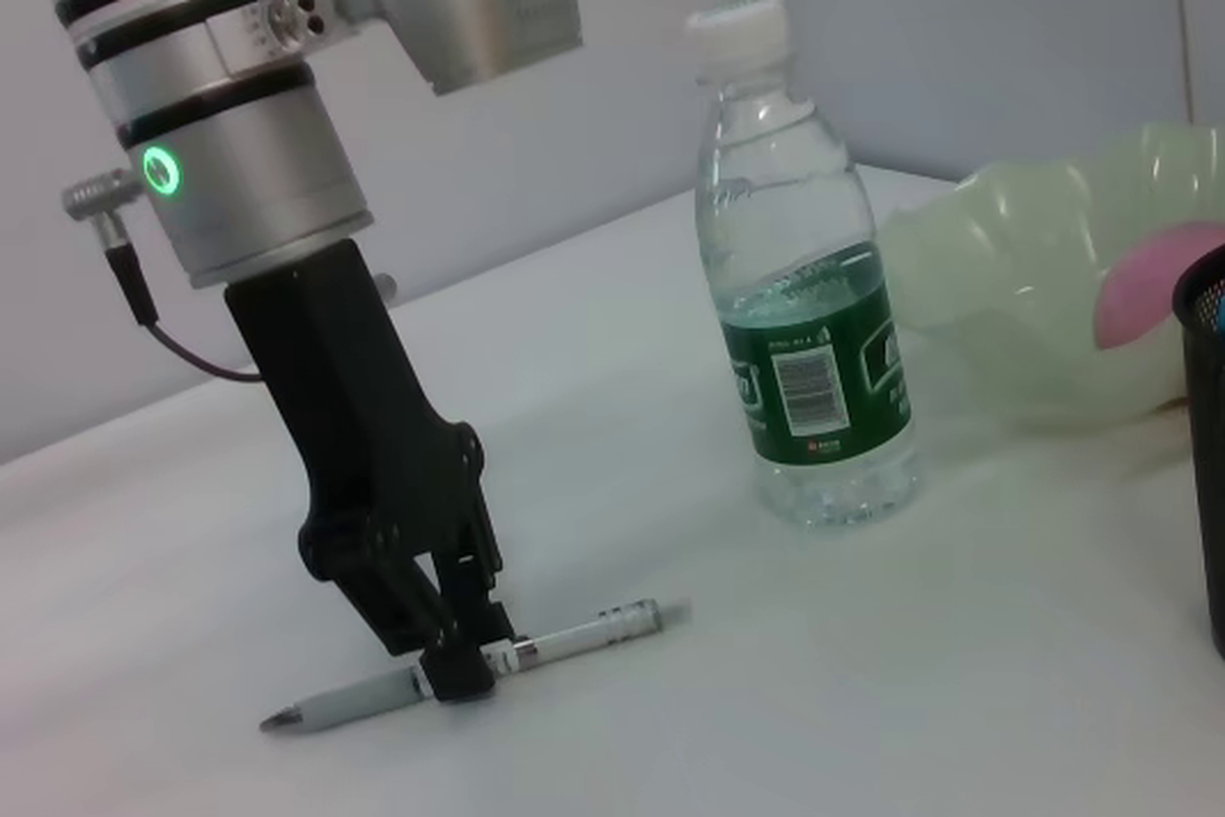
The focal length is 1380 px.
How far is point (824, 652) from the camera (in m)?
0.439
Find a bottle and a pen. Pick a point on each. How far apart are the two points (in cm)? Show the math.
Bottle: at (787, 230), depth ≈ 45.3 cm
Pen: at (400, 689), depth ≈ 46.8 cm
Gap in the image plane ≈ 19.9 cm
Depth gap = 46.8 − 45.3 = 1.5 cm
Distance = √(gap in the image plane² + depth gap²) = √(19.9² + 1.5²) = 20.0 cm
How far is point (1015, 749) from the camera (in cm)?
37.7
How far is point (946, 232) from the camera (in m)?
0.621
